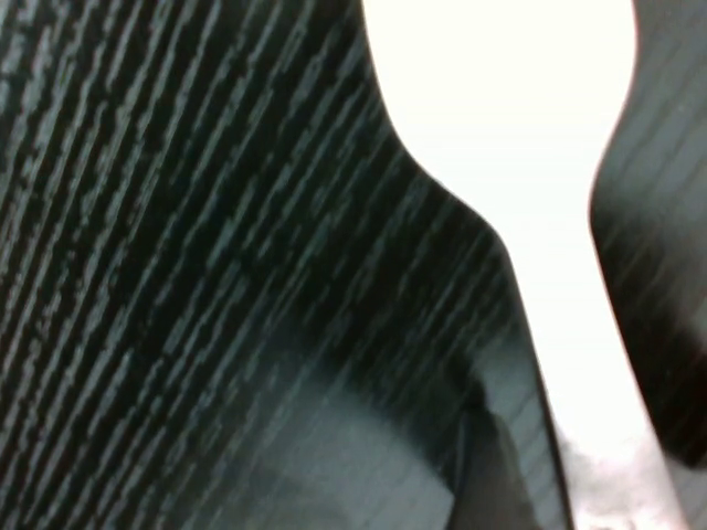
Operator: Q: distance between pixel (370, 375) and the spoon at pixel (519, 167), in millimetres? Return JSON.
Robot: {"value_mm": 44}
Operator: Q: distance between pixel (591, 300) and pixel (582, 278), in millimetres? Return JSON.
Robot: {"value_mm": 5}
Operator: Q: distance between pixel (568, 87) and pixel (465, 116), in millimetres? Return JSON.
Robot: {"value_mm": 17}
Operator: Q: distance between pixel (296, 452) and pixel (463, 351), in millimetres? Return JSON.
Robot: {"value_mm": 36}
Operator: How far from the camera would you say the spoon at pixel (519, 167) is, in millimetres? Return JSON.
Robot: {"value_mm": 114}
